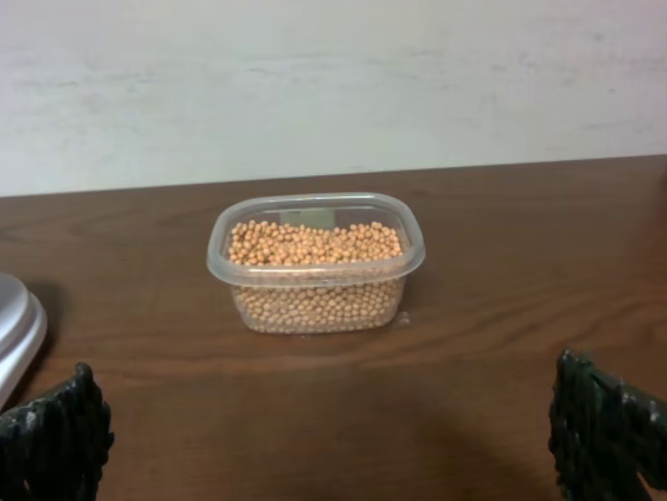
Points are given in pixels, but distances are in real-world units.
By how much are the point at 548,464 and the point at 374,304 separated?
143 millimetres

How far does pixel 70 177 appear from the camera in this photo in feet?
1.899

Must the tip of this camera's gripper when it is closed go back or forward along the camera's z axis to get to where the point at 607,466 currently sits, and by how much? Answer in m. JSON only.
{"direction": "back", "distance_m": 0.022}

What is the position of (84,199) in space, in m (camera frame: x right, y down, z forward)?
(-0.323, -0.066, 0.569)

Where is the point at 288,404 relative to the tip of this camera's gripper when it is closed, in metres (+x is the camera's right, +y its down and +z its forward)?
(-0.027, 0.067, 0.202)

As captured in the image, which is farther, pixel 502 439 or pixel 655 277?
pixel 655 277

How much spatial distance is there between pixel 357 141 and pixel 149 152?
0.272 metres

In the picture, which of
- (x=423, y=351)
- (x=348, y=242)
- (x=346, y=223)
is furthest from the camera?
(x=346, y=223)

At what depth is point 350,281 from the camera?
0.306 metres

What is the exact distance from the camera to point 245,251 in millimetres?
348

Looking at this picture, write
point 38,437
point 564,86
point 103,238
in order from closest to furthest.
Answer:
point 38,437 → point 103,238 → point 564,86

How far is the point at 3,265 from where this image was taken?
445 millimetres

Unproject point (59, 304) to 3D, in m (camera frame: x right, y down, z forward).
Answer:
(-0.243, 0.047, 0.389)

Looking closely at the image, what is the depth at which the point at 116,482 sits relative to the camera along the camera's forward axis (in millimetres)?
252

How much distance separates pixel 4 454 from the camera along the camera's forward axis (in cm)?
6.8

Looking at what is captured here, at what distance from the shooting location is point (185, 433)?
0.914ft

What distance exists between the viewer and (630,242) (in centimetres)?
45.8

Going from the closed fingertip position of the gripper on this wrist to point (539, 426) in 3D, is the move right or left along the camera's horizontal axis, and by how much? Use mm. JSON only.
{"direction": "right", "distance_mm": 130}

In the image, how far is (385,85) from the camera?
565mm

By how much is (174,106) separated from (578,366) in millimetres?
559

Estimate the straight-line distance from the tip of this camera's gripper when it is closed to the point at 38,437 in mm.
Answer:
51

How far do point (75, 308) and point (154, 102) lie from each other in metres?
0.281

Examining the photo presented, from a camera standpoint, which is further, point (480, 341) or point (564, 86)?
point (564, 86)

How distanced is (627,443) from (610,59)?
65.8cm

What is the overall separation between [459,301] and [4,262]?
17.67 inches

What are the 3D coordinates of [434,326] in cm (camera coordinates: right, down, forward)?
(7.9, 6.0, 35.8)
